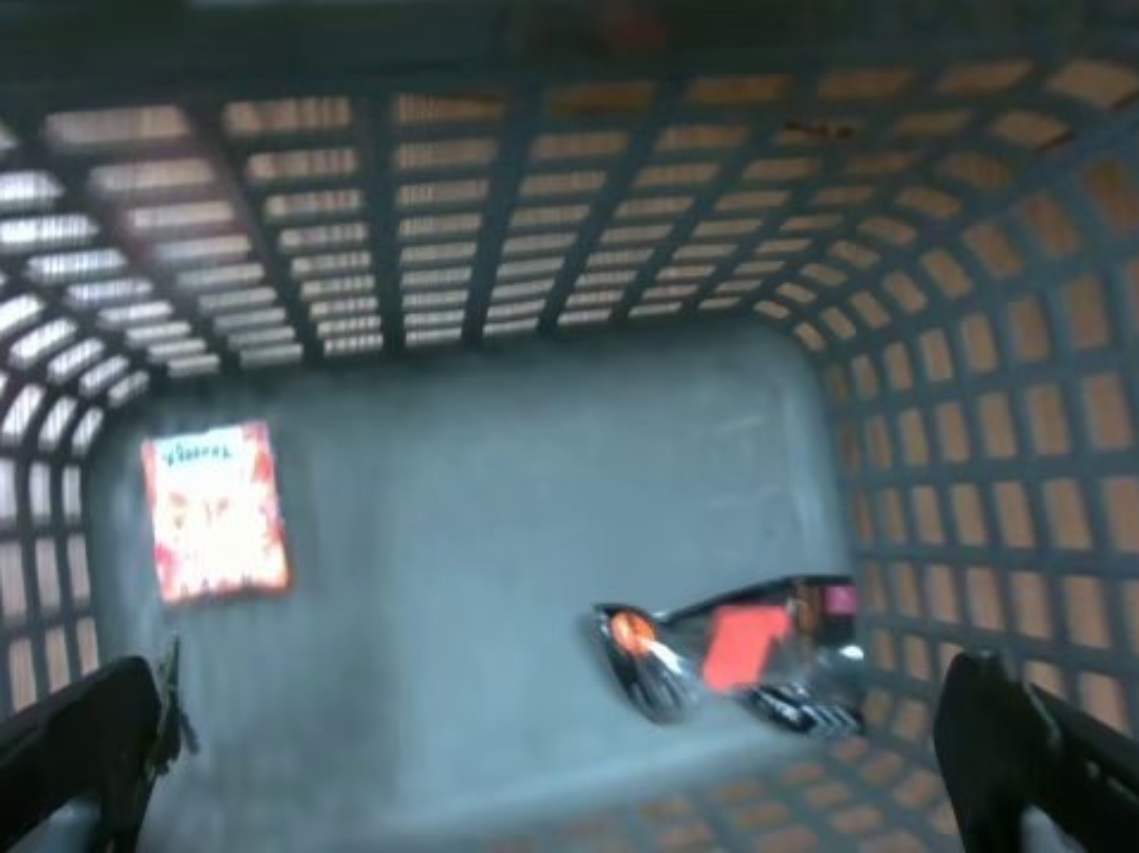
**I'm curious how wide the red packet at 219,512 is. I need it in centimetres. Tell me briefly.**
In reality, the red packet at 219,512 is 5.1 centimetres wide.

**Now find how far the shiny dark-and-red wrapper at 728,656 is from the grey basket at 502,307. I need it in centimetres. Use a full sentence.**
The distance of the grey basket at 502,307 from the shiny dark-and-red wrapper at 728,656 is about 20.6 centimetres.

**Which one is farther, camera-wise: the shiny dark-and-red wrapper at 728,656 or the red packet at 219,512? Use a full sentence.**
Checking the shiny dark-and-red wrapper at 728,656 against the red packet at 219,512, the farther from the camera turns out to be the shiny dark-and-red wrapper.

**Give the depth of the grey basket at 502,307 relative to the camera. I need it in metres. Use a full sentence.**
The z-distance from the camera to the grey basket at 502,307 is 0.336 metres.

